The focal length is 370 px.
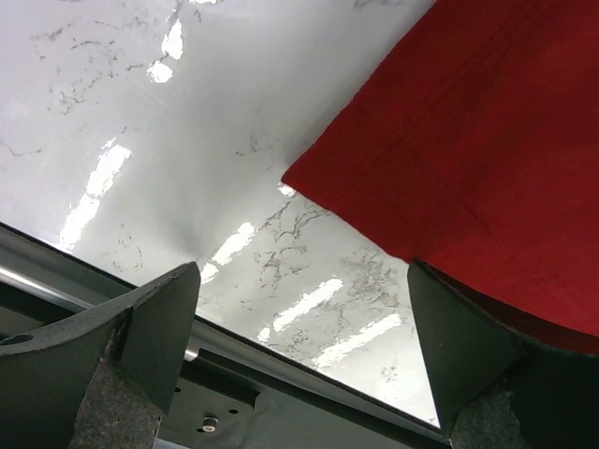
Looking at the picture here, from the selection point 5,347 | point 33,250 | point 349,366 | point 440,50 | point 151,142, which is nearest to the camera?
point 5,347

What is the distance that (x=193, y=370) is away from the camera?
21.4 centimetres

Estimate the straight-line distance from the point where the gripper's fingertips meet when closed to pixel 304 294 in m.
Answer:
0.03

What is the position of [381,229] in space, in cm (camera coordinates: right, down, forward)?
(3.0, 0.1, 14.5)

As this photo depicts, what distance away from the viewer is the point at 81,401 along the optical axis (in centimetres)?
7.3

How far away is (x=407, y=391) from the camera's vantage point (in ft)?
0.75

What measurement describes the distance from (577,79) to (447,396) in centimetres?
10.1

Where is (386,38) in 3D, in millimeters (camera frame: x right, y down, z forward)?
(23, -52, 102)

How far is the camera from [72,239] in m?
0.15

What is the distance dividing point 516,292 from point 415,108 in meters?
0.10

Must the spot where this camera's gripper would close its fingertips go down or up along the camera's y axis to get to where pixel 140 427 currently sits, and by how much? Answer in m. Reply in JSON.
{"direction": "down", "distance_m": 0.037}

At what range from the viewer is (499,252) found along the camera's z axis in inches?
5.92

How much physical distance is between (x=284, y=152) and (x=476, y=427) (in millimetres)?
97

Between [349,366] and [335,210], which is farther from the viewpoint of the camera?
[349,366]

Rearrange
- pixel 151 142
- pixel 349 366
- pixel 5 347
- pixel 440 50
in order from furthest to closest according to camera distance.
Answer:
pixel 349 366, pixel 151 142, pixel 440 50, pixel 5 347

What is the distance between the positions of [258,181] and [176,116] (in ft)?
0.11

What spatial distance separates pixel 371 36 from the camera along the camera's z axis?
101 mm

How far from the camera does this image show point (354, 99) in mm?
113

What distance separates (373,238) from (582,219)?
79 mm

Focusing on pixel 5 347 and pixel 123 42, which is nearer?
pixel 5 347

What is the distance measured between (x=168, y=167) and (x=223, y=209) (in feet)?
0.08

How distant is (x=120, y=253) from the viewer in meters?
0.16

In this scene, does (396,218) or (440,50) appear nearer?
(440,50)

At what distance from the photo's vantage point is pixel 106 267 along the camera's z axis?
164mm

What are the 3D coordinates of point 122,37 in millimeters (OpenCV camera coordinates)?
(-52, -54, 103)

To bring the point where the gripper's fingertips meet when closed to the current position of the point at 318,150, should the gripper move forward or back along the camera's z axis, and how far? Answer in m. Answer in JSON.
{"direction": "back", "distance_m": 0.026}

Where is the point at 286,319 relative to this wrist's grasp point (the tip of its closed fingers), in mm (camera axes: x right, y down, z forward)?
(-7, 29, 36)
